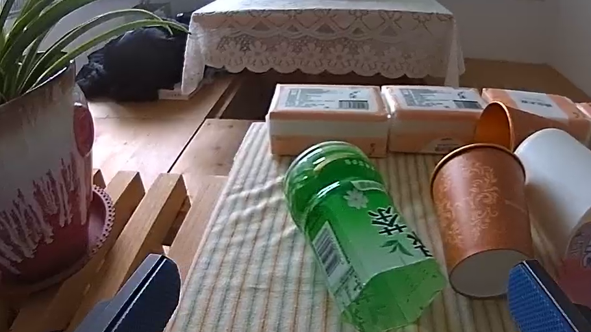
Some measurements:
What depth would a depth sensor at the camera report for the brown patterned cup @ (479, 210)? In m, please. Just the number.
0.228
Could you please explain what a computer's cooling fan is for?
A cooling fan moves air through the computer to keep its parts from overheating.
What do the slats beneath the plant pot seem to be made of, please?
The slats seem to be made of wood.
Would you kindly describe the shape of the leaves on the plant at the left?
The leaves are long, narrow and pointed.
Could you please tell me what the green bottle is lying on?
The green bottle is lying on a striped cloth.
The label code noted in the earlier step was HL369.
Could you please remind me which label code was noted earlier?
The label code noted earlier was HL369.
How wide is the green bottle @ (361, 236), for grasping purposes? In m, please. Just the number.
0.054
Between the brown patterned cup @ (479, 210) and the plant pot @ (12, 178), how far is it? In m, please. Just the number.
0.289
